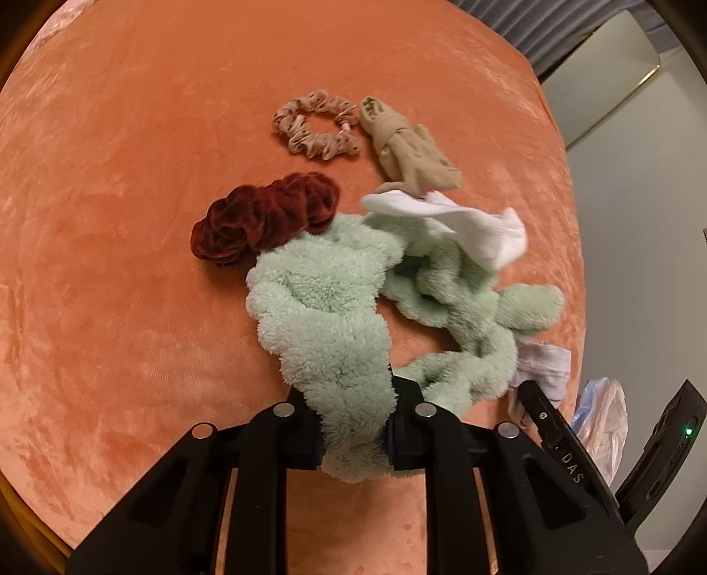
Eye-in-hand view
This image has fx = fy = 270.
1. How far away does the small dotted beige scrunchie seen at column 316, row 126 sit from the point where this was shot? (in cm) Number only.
19.7
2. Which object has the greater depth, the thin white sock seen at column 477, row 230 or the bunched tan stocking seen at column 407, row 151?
bunched tan stocking
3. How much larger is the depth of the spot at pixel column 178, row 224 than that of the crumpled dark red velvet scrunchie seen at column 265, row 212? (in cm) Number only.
3.8
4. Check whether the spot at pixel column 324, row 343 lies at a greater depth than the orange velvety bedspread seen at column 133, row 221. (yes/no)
No
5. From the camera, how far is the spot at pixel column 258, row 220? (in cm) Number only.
10.6
